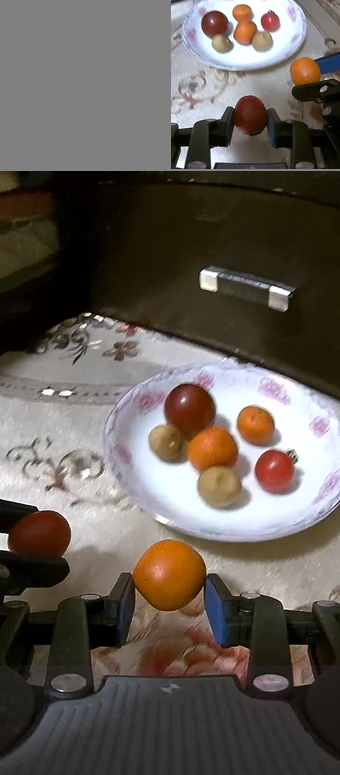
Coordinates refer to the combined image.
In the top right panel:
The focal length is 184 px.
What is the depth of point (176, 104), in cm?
21.3
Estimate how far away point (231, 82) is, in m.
0.23
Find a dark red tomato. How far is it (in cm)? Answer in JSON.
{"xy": [250, 114], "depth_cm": 14.5}
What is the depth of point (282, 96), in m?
0.22
